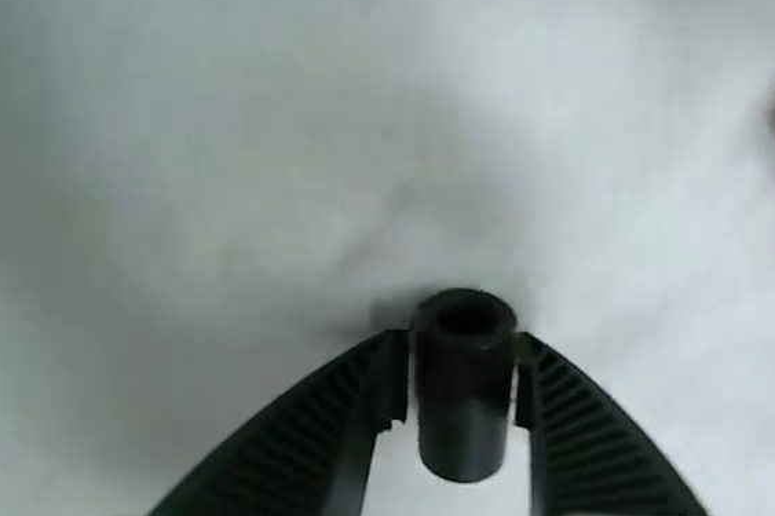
the black sleeve width across: 1.9 cm
